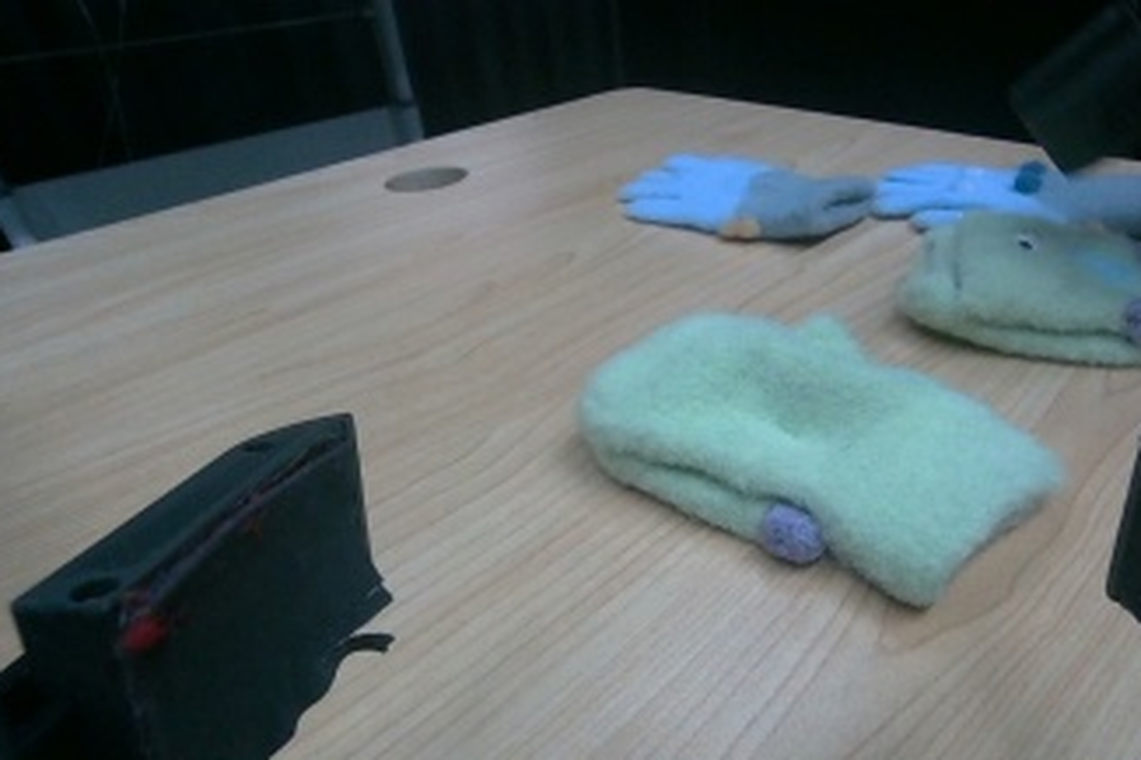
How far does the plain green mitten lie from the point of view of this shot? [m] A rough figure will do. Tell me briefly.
The camera is separated from the plain green mitten by 0.19 m.
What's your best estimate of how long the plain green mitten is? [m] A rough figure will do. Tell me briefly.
The span of the plain green mitten along its longest direction is 0.11 m.
